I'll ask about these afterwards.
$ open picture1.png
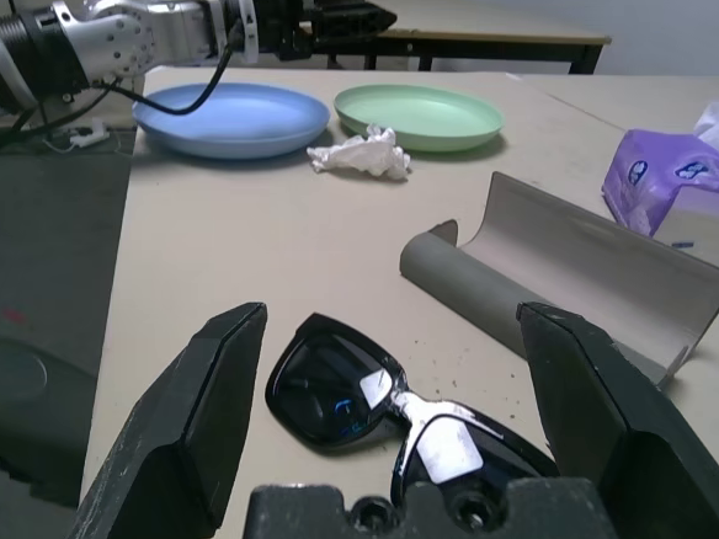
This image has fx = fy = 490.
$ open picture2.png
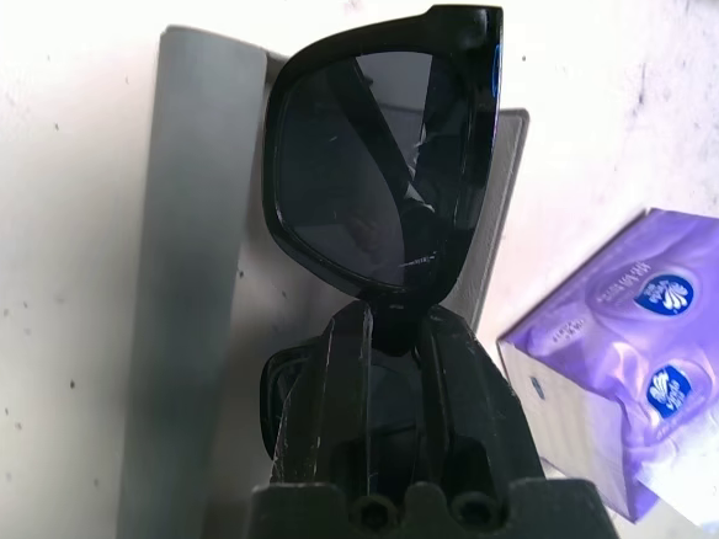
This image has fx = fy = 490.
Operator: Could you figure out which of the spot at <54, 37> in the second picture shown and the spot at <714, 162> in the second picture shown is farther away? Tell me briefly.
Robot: The farther one is the spot at <714, 162> in the second picture shown.
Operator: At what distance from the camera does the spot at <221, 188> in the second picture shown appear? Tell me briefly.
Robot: That's 11.7 centimetres.
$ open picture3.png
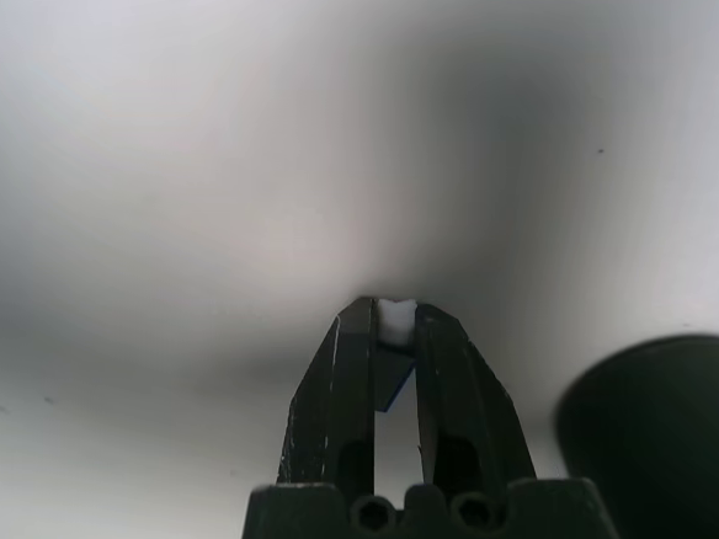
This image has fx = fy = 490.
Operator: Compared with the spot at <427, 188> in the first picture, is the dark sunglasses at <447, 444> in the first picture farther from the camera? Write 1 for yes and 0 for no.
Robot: 0
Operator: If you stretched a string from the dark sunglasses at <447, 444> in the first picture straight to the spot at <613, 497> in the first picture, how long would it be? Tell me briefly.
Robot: About 10.8 centimetres apart.
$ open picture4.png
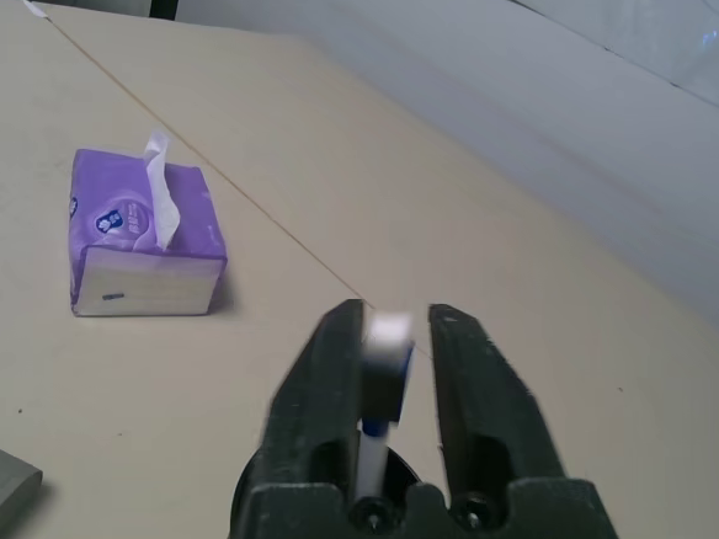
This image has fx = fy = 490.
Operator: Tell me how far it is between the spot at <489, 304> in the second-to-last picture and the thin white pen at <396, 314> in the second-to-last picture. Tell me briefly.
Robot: The distance is about 2.1 centimetres.
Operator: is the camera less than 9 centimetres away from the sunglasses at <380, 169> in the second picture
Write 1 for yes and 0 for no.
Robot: 0
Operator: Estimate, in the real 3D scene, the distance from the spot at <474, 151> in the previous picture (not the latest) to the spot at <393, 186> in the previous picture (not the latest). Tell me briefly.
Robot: About 1.6 centimetres.
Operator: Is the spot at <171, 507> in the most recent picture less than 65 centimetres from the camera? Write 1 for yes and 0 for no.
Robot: 1
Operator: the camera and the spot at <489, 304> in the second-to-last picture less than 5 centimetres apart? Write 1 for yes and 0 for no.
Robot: 0
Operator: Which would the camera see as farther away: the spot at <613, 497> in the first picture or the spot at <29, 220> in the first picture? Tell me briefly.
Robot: The spot at <29, 220> in the first picture is farther.
